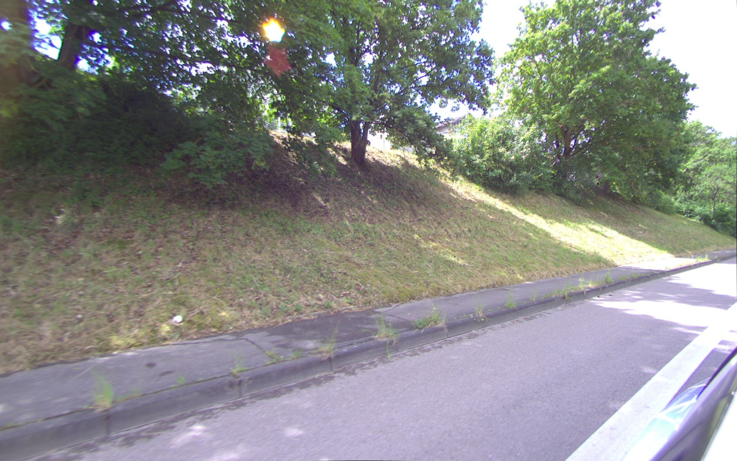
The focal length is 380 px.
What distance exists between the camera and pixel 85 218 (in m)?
6.55

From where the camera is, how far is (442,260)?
9477 millimetres

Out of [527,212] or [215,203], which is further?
[527,212]

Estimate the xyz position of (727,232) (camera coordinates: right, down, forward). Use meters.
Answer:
(34.02, 0.61, 35.64)

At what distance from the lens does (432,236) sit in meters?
11.3

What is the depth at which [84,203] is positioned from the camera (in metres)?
6.87

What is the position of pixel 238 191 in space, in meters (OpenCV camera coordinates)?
(-3.10, -0.82, 9.41)

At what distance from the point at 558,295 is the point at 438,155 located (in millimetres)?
7494

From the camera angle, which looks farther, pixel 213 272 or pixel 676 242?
pixel 676 242

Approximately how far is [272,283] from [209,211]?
2743 millimetres

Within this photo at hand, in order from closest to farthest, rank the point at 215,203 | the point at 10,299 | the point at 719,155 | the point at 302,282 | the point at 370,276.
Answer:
the point at 10,299 < the point at 302,282 < the point at 370,276 < the point at 215,203 < the point at 719,155

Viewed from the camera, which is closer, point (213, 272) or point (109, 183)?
point (213, 272)

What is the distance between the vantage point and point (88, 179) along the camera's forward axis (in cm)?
757

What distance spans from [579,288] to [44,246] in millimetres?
10178

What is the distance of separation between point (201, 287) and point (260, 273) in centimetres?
111

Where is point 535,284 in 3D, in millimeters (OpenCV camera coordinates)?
(4180, 1358, 9268)

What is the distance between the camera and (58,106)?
5906 mm

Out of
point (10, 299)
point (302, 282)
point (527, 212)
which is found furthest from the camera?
point (527, 212)

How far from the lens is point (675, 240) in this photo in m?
23.6

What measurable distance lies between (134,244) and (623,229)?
984 inches

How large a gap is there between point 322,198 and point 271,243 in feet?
12.2

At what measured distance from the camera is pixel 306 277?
22.2 feet

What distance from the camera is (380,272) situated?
303 inches
